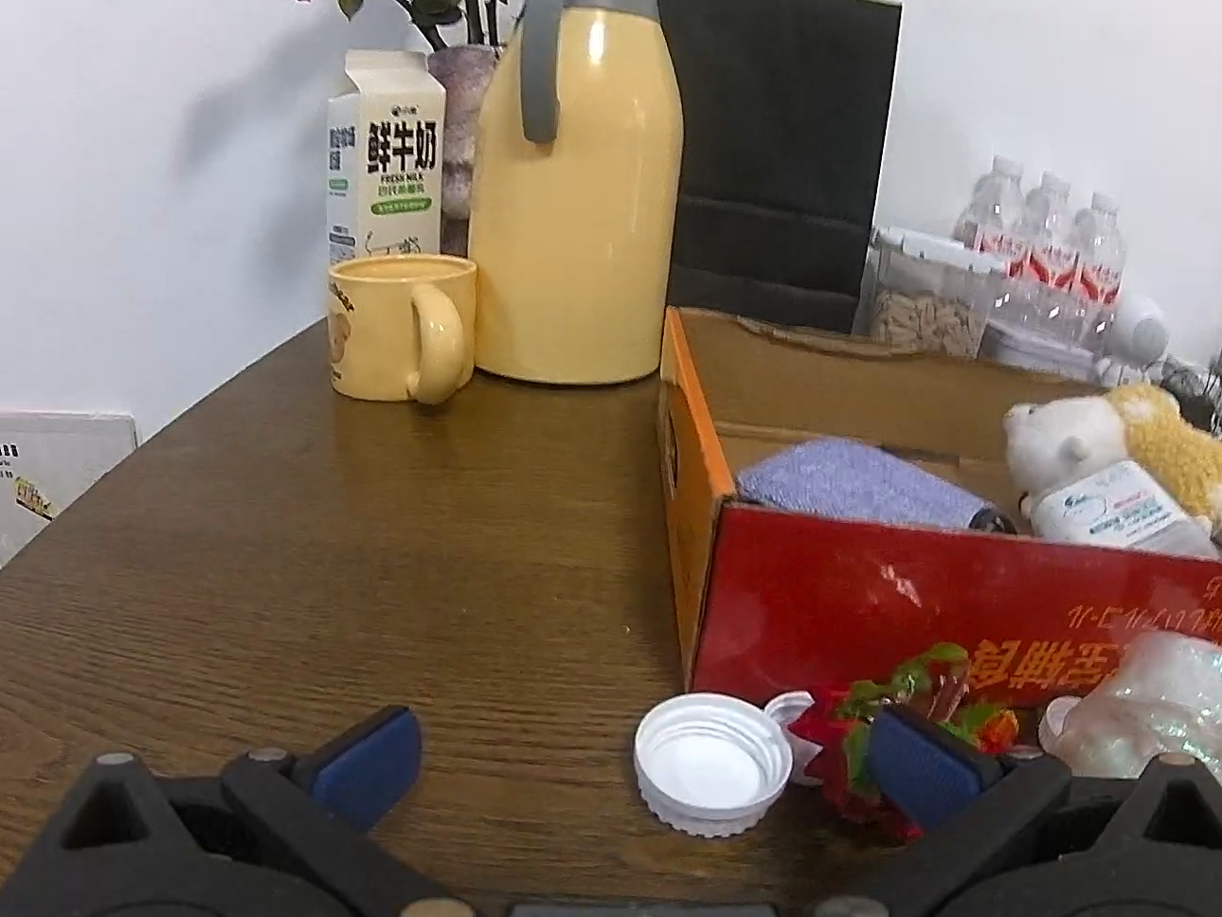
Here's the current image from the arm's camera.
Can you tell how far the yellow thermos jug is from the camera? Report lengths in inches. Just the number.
14.2
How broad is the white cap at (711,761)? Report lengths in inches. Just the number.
1.5
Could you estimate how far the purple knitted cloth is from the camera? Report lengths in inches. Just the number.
10.6
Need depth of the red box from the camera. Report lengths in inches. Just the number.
7.3
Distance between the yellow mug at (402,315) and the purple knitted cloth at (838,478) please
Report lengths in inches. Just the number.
10.0
